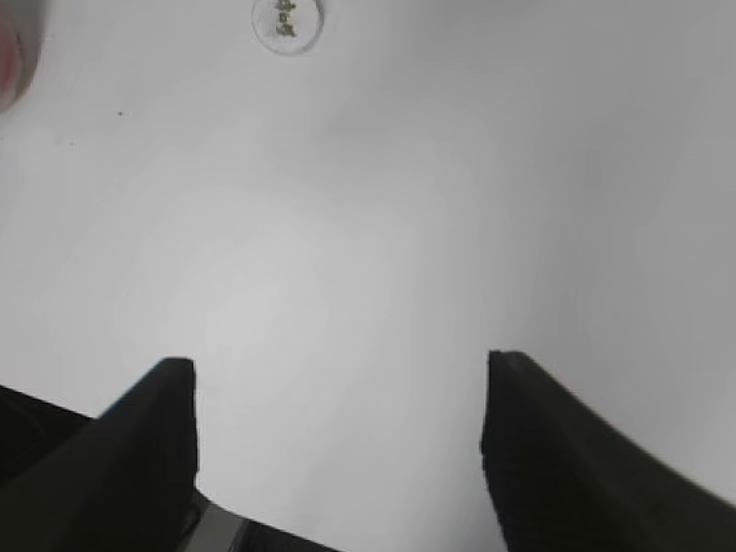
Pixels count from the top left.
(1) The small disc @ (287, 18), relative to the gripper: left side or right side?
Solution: Left.
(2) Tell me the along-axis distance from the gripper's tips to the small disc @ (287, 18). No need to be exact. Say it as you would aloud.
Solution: Twenty centimetres.
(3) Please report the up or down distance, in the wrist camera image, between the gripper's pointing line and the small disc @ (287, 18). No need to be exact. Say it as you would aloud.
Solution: Five centimetres up.
